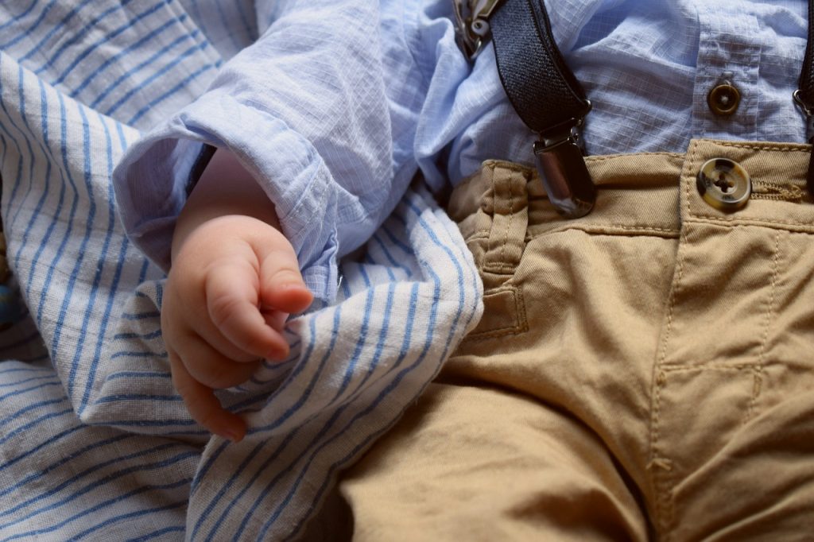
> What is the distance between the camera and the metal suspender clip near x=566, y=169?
It's 0.304m away.
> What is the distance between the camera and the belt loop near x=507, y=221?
It's 0.314m away.
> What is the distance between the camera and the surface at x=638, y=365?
It's 0.278m away.
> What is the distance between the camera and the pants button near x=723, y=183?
It's 0.291m away.
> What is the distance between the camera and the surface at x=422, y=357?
It's 0.286m away.
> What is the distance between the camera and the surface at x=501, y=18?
It's 0.325m away.
